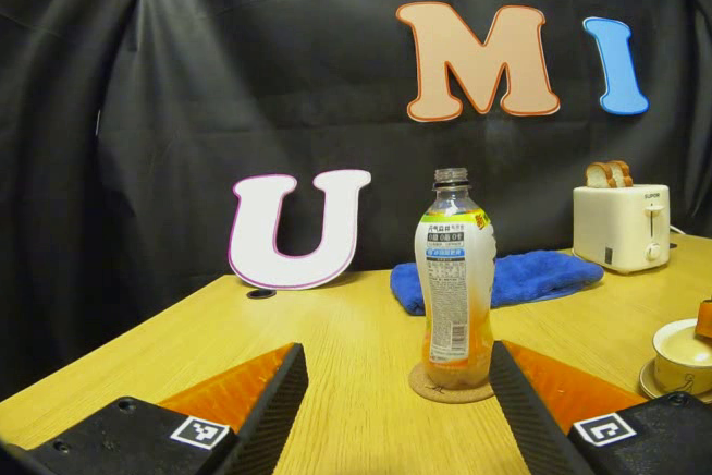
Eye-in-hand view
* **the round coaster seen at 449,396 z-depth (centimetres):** 22.8
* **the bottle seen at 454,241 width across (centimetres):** 4.9
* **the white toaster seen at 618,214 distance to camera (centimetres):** 45.0
